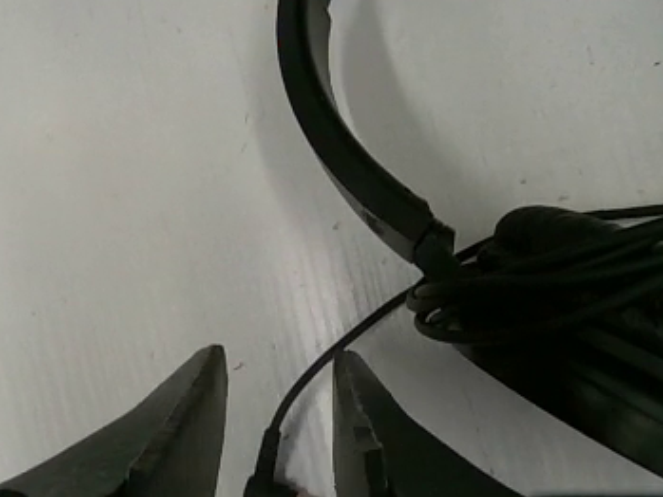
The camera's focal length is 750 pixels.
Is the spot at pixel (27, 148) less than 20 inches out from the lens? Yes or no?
Yes.
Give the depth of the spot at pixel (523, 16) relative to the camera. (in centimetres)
That's 19 centimetres.
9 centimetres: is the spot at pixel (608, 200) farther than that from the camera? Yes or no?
Yes.
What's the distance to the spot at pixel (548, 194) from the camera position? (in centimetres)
Roughly 19 centimetres.
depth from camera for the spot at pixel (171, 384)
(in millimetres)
It's about 122 millimetres away.
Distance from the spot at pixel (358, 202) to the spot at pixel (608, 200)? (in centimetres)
Straight line: 7 centimetres.
